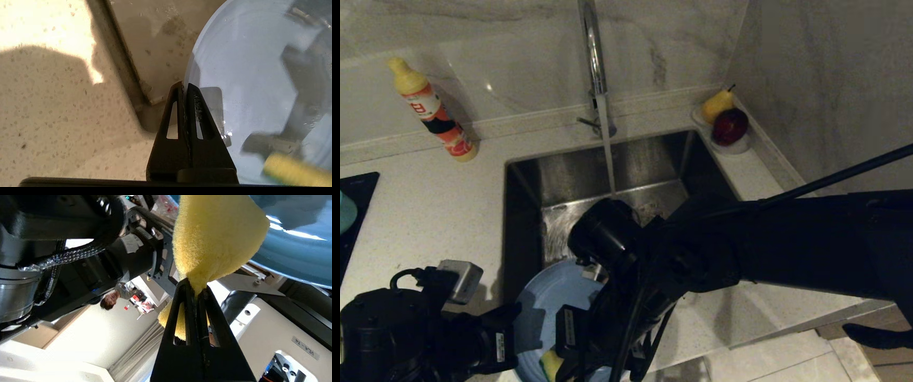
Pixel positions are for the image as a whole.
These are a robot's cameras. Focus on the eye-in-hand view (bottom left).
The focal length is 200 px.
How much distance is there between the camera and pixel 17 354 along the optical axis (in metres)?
2.828

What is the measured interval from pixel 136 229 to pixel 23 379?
10.543ft

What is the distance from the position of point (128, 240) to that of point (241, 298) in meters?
0.227

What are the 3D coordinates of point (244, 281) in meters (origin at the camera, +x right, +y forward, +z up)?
(0.129, 0.319, 0.011)

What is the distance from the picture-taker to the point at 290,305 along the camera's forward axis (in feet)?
0.984

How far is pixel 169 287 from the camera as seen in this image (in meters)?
0.436

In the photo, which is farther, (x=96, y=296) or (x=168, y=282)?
(x=168, y=282)

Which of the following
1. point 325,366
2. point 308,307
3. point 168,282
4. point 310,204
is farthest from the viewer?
point 168,282

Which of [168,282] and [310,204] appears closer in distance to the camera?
[310,204]

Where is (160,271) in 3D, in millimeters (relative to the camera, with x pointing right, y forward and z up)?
(-11, 440, 38)

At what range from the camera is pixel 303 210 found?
12.8 centimetres

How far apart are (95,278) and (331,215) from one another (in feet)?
1.009

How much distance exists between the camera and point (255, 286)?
0.316 metres

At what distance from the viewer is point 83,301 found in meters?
0.322

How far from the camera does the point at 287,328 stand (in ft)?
0.902

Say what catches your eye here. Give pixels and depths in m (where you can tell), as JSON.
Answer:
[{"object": "plate", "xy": [315, 253]}, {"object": "yellow sponge", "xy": [217, 228], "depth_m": 0.112}]

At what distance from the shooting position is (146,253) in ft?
1.270

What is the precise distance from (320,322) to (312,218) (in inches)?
9.18
